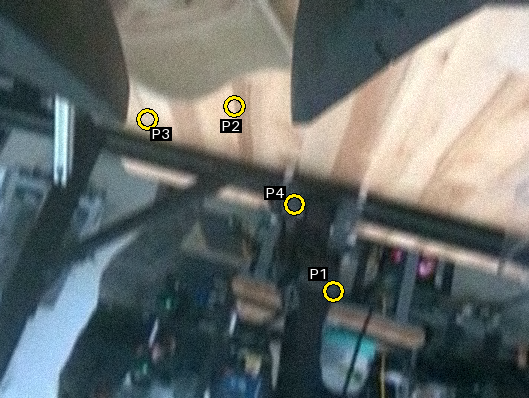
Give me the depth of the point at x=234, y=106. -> Roughly 0.565 metres.
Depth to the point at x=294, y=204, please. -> Estimated at 0.719 metres.
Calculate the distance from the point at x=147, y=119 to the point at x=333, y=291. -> About 0.345 metres.
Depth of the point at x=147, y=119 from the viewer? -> It's about 0.669 metres away.
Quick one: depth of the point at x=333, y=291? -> The depth is 0.646 metres.
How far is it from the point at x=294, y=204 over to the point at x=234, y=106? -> Around 0.209 metres.
